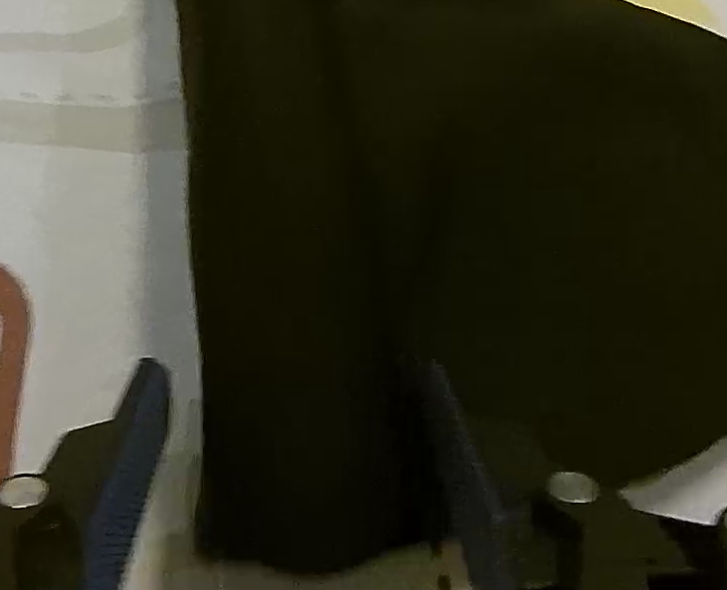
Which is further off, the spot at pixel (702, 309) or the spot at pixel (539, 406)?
the spot at pixel (702, 309)
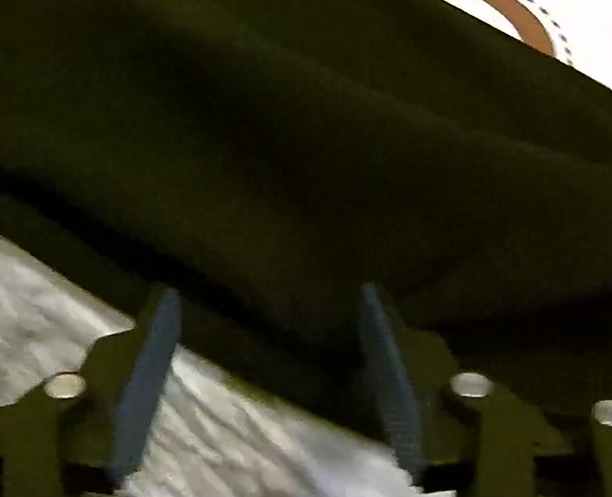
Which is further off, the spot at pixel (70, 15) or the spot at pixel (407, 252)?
the spot at pixel (70, 15)
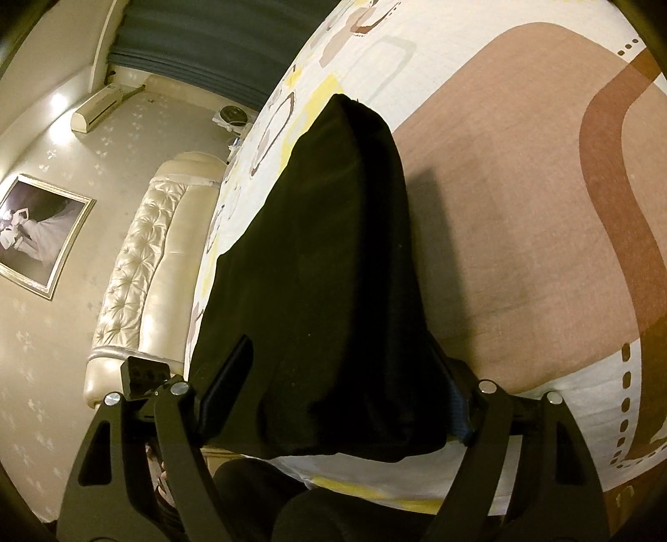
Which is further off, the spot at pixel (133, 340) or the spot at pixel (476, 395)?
the spot at pixel (133, 340)
